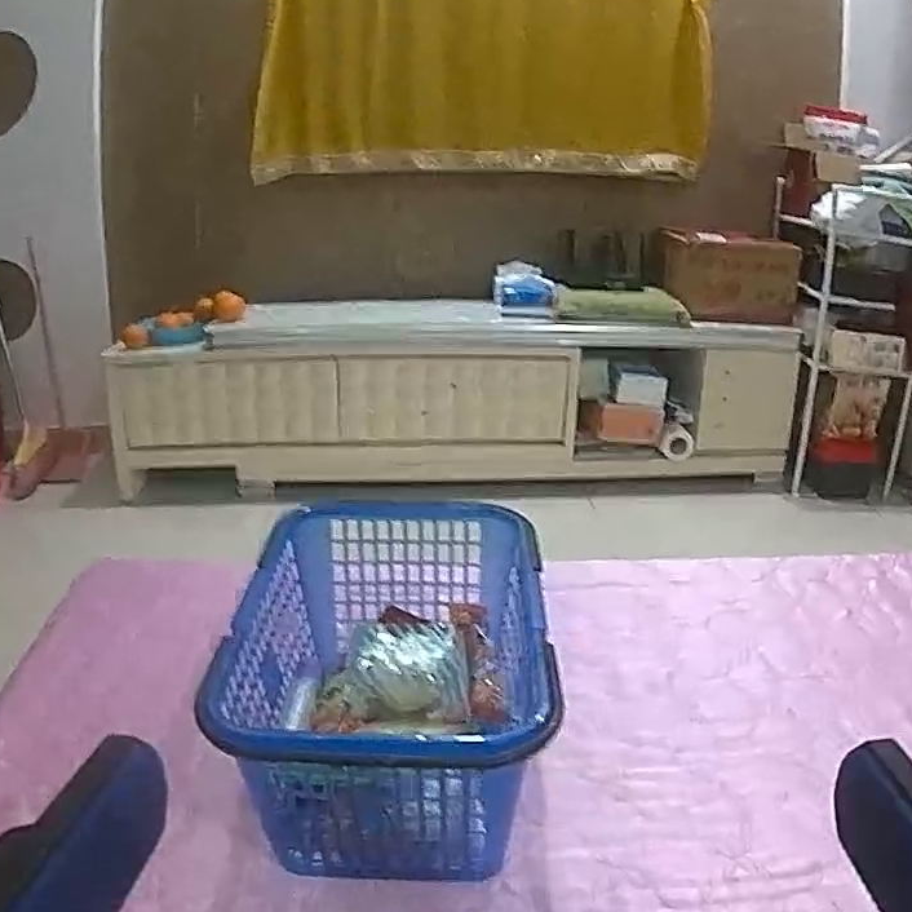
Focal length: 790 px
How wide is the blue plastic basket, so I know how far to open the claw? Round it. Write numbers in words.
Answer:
eighteen centimetres
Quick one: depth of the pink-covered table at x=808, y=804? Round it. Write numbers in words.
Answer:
forty-six centimetres
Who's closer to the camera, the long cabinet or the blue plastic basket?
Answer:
the blue plastic basket
